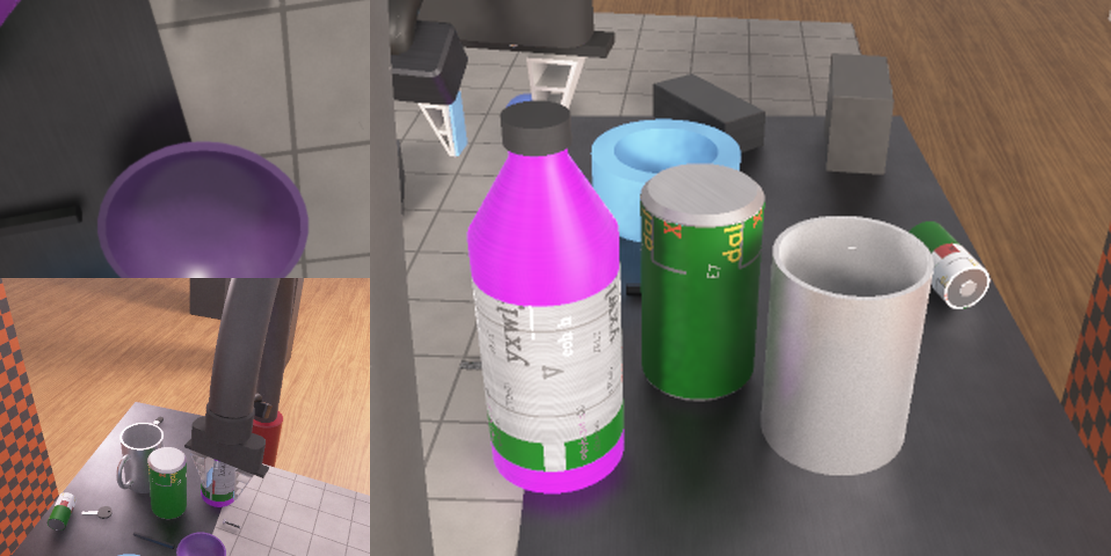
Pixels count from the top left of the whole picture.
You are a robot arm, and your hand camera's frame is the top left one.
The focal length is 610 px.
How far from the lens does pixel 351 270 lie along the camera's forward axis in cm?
27.1

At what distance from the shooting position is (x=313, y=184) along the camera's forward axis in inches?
9.74

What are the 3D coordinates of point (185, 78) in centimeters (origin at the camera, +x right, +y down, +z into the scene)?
(0.0, -2.2, 22.5)

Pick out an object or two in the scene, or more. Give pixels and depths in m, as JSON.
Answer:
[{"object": "bowl", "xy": [203, 225], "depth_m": 0.253}]

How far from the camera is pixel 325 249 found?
26.5cm

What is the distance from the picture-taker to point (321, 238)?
26.2 centimetres

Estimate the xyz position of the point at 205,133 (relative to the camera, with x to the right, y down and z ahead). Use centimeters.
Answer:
(0.8, -0.2, 23.7)

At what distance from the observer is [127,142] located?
0.782 feet

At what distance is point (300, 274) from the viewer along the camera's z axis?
273 mm

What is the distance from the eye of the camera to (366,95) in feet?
0.74

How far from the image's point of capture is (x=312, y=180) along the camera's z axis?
24.7 cm
